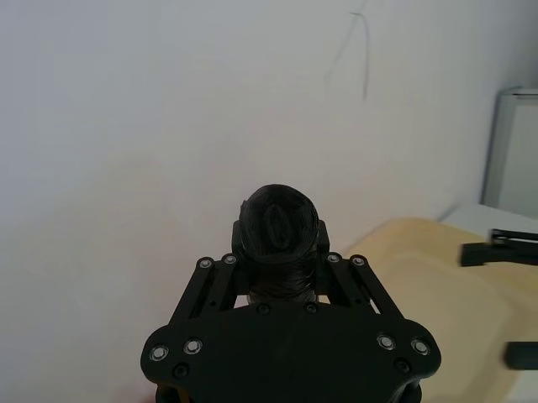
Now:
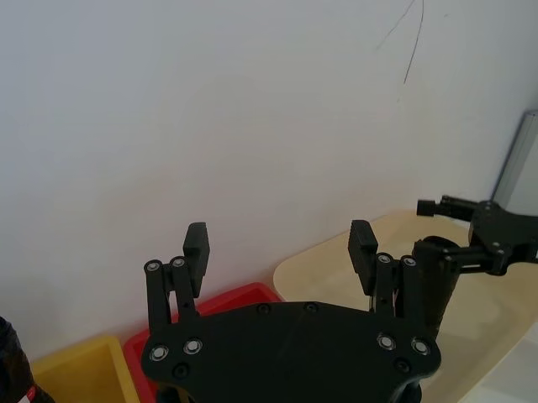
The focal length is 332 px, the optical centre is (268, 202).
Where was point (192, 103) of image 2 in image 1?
[140, 181]
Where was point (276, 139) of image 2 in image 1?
[239, 191]
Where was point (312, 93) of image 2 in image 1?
[267, 137]
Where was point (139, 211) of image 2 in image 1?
[108, 300]
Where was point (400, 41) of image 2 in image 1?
[348, 62]
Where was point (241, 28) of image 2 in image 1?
[175, 96]
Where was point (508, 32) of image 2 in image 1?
[460, 23]
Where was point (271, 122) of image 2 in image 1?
[230, 176]
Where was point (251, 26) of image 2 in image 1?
[186, 91]
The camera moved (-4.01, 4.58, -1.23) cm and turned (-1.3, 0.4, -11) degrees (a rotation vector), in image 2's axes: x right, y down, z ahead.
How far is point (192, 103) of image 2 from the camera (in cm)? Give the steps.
Match in image 1: (140, 181)
Lens distortion: small
Without the rotation = (140, 181) rotated by (1.3, -0.4, 11) degrees = (144, 149)
Shift in x = 144 - 192 = -48 px
Pixels from centre = 144 - 268 = -124 px
Depth = (focal length * move right - pixels from centre * move ahead) / shift = (332 * (-4.01) - (-124) * (-1.23)) / (-48) = (-1331.32 - 152.52) / (-48) = -1483.84 / (-48) = 30.9 cm
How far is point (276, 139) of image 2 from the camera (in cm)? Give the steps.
Match in image 1: (239, 191)
Lens distortion: small
Without the rotation = (239, 191) rotated by (1.3, -0.4, 11) degrees = (240, 178)
Shift in y = 178 - 139 = 39 px
Pixels from centre = 178 - 202 = -24 px
Depth = (focal length * move down - pixels from centre * move ahead) / shift = (332 * 4.58 - (-24) * (-1.23)) / 39 = (1520.56 - 29.52) / 39 = 1491.04 / 39 = 38.2 cm
